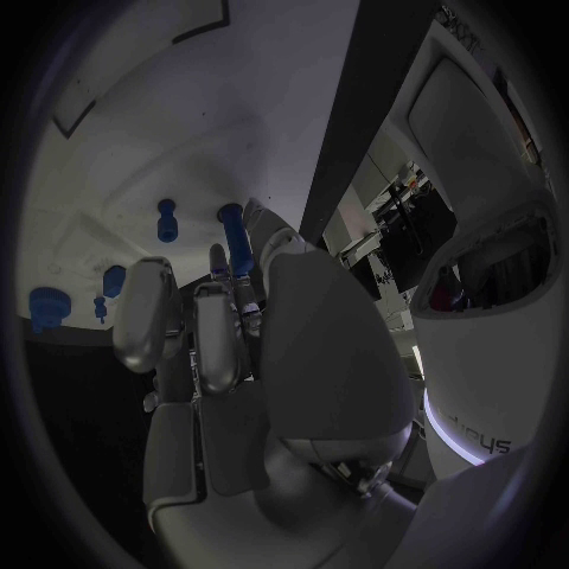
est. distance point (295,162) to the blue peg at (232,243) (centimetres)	7.5
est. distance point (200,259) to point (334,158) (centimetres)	16.6
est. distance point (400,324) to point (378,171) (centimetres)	354.6
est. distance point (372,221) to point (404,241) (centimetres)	65.0
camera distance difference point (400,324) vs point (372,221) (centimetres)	170.9
